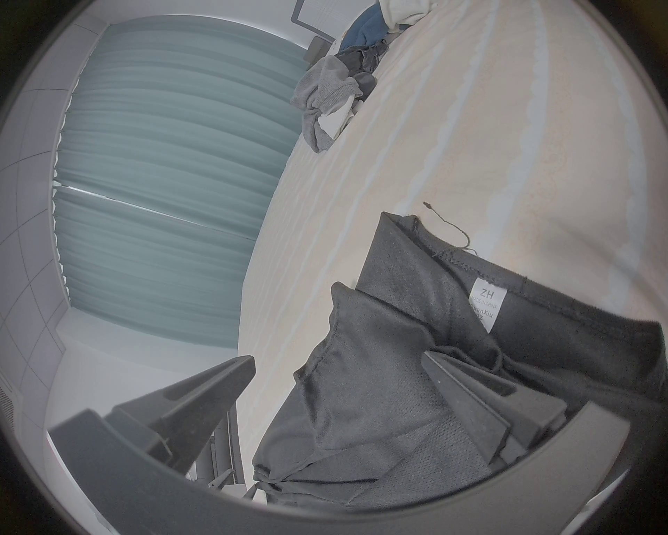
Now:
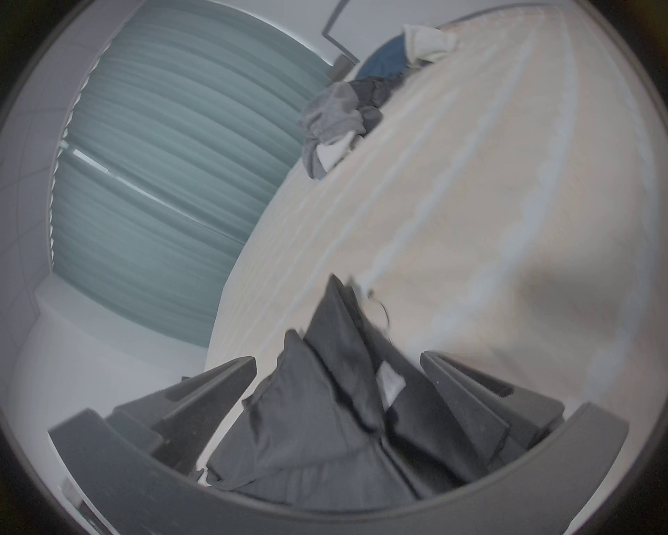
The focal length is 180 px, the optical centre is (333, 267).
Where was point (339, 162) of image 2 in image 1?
[344, 128]
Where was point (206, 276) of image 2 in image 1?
[223, 278]
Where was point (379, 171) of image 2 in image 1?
[389, 121]
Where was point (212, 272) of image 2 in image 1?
[228, 274]
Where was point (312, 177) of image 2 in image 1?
[317, 150]
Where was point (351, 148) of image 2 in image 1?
[353, 113]
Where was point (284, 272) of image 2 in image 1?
[310, 239]
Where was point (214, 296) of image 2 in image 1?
[234, 297]
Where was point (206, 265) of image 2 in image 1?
[221, 268]
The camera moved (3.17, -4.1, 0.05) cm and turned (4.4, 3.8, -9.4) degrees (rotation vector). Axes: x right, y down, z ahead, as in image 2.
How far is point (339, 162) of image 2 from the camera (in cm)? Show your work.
In image 1: (344, 128)
Lens distortion: too large to triangulate
Depth ≈ 32.2 cm
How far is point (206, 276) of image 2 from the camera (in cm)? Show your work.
In image 1: (223, 278)
Lens distortion: too large to triangulate
Depth ≈ 155.3 cm
